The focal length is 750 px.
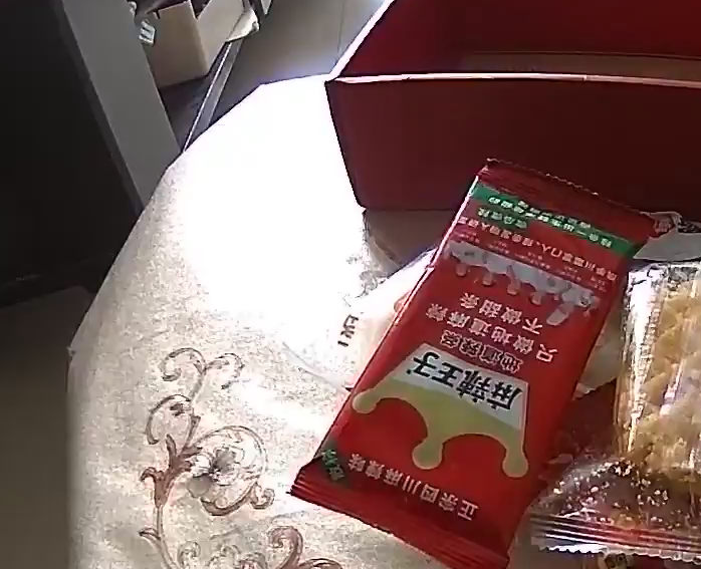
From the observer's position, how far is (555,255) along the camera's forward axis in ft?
0.731

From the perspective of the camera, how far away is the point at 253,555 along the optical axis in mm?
223

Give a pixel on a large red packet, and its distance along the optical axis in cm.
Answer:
[483,372], 20.0 cm

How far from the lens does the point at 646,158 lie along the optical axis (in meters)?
0.273

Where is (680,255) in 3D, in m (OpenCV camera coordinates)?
(0.116, -0.014, 0.249)

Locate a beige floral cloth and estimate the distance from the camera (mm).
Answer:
(302,553), 220 mm

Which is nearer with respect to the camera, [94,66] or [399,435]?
[399,435]

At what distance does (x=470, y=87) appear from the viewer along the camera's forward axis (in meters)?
0.274

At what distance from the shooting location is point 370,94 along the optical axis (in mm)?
289

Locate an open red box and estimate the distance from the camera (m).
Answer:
[668, 149], 0.267 m

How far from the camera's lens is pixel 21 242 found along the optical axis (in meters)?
0.599

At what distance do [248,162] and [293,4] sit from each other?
3.787 feet

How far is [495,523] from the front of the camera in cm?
17.6

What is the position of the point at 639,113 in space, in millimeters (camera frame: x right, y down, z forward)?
(104, -67, 261)

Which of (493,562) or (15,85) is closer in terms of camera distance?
(493,562)

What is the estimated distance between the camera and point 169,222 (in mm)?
375

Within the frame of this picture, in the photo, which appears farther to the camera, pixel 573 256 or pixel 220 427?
pixel 220 427

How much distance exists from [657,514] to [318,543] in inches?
4.17

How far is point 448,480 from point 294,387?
98 millimetres
